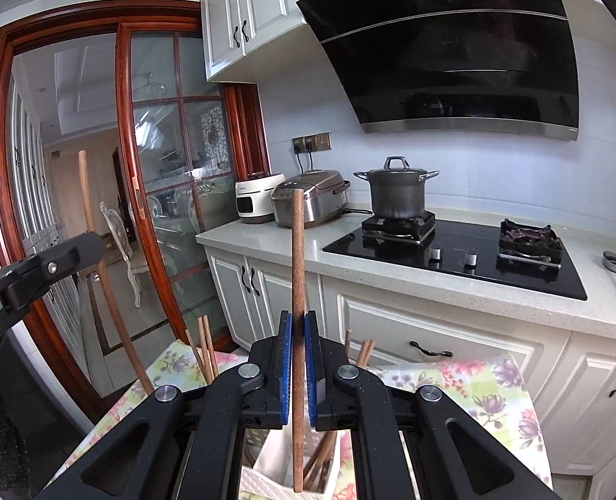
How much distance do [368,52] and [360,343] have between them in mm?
999

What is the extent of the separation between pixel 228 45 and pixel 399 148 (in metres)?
0.962

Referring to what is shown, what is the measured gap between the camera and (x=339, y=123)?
1.196m

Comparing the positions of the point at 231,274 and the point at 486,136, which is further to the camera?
the point at 231,274

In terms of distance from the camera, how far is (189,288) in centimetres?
147.2

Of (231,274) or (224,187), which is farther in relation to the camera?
(224,187)

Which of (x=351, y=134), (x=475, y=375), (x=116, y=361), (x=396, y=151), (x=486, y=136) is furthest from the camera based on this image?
(x=116, y=361)

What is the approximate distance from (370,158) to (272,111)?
70.5 cm

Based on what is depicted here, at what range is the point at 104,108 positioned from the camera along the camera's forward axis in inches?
122.47

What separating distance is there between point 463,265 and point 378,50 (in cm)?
74.8

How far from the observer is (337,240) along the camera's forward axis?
35.31 inches

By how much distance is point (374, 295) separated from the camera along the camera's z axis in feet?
2.290

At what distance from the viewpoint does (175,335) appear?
4.516ft

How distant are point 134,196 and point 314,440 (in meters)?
1.302

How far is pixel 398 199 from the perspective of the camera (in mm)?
786

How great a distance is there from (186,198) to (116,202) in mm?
4722

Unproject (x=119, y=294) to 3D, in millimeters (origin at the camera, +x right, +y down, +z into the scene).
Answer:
(-2305, 546, 2624)

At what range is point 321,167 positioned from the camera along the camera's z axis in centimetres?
136.3

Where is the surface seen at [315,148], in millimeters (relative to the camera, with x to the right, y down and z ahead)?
(43, -539, 1342)

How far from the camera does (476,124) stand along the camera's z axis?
0.727 meters

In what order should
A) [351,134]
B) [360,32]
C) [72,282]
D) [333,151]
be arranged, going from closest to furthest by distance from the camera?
[360,32], [351,134], [333,151], [72,282]

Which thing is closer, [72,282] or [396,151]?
[396,151]

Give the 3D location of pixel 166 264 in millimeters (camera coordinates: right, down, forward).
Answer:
(-788, 77, 1331)
